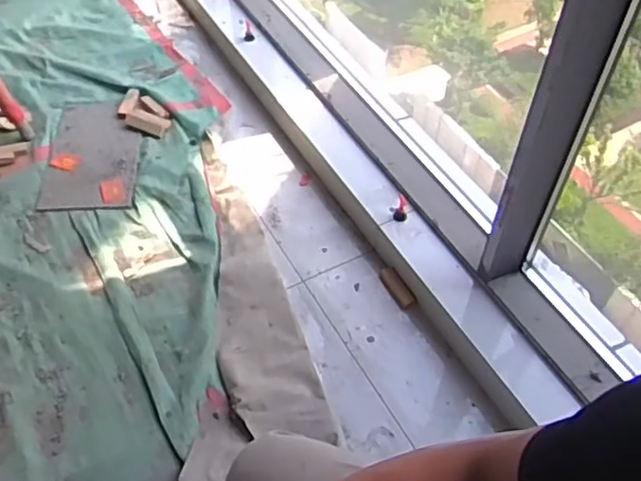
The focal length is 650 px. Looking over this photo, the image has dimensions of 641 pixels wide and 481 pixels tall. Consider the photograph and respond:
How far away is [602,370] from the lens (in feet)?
4.032

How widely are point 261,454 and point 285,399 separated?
0.616m

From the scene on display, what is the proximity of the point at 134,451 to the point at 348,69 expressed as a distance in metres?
1.138

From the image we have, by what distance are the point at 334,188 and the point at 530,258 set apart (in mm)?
508

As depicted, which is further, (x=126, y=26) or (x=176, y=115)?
(x=126, y=26)

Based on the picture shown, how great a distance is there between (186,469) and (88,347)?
1.166ft

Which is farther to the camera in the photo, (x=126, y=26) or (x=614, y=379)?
(x=126, y=26)

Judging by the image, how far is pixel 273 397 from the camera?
1282 mm

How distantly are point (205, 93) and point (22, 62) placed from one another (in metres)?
0.560

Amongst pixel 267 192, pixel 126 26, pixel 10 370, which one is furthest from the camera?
pixel 126 26

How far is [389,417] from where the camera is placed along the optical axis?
1286 mm

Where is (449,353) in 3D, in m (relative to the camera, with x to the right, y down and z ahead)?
(0.279, 0.245, 1.384)

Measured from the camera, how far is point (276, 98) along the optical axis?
5.854ft

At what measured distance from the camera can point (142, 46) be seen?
2014mm

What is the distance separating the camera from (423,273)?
142.3cm

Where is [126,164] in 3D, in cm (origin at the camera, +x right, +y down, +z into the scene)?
(-50.4, -19.8, 169.6)

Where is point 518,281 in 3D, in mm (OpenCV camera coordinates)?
(424, 88, 1370)

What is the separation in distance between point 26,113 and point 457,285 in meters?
1.211

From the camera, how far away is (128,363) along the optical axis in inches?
52.33

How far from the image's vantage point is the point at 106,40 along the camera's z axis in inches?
80.02

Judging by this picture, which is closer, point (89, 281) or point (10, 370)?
point (10, 370)

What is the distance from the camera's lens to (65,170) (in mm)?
1681

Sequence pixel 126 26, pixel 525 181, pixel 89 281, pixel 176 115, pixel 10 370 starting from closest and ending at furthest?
pixel 525 181, pixel 10 370, pixel 89 281, pixel 176 115, pixel 126 26
